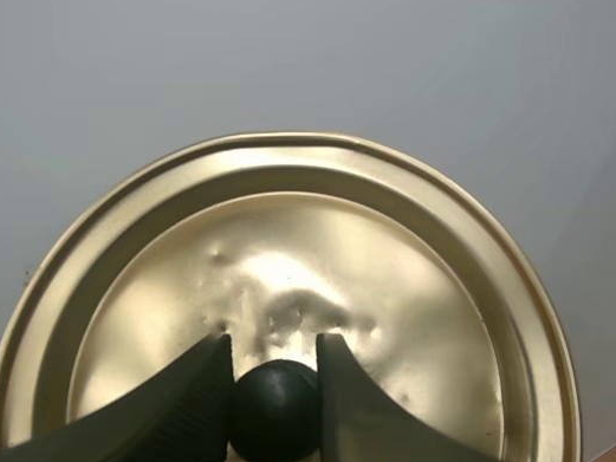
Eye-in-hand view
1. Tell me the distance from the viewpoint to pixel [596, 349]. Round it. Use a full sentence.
In camera coordinates, pixel [596, 349] has a depth of 47 centimeters.
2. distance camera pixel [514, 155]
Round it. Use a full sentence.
The distance from the camera to pixel [514, 155] is 37 centimeters.
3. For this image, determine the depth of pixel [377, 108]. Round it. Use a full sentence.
From the lens, pixel [377, 108] is about 35 centimeters away.
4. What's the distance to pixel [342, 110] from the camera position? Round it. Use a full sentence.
From the viewpoint of this photo, pixel [342, 110] is 34 centimeters away.
